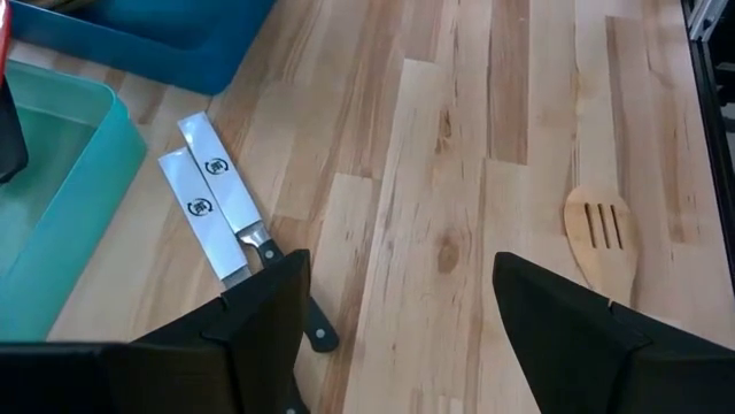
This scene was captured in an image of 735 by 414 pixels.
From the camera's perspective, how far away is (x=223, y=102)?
0.357 metres

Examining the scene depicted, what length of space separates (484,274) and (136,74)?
37.6cm

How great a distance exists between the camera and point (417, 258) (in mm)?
314

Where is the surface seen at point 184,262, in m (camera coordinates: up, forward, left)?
(-0.043, 0.302, 0.152)

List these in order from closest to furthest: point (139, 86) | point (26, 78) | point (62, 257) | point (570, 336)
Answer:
point (570, 336), point (62, 257), point (26, 78), point (139, 86)

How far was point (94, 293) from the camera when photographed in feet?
0.950

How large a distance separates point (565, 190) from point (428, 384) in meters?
0.213

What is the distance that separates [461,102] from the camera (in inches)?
14.62

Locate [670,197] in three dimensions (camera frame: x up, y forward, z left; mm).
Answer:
(12, 346, -282)

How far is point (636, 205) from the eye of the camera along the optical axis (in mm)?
342

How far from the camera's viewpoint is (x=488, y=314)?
11.85 inches

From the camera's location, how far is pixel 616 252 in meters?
0.322

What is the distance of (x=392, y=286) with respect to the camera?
1.000 feet

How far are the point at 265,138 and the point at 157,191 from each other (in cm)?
10.4

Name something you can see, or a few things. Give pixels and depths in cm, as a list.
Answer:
- slotted wooden turner (598, 235): 32.7 cm

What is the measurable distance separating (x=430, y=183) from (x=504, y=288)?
0.808 ft

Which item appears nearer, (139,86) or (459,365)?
(459,365)

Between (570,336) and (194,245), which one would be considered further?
(194,245)
